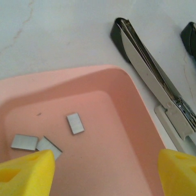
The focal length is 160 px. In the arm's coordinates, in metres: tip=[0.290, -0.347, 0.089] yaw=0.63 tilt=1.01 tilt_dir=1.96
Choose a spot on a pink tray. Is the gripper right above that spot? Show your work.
Pink tray: at (136, 106)
Where the gripper would land: (80, 169)
Offset right in the picture ≈ 0.046 m
Offset up in the picture ≈ 0.056 m
Picture right, in the arm's axes = (cos(yaw), sin(yaw)) = (cos(0.63), sin(0.63)) = (0.808, 0.589)
Picture up, in the arm's axes = (-sin(yaw), cos(yaw)) = (-0.589, 0.808)
Move = offset right × picture right + offset up × picture up = 0.046 × (0.808, 0.589) + 0.056 × (-0.589, 0.808) = (0.004, 0.072) m
Goal = tip + move = (0.290, -0.347) + (0.004, 0.072) = (0.294, -0.275) m
Length of the move = √(0.004² + 0.072²) = 0.072 m
Lined up (within 0.02 m)? 0.072 ≥ 0.02, so no
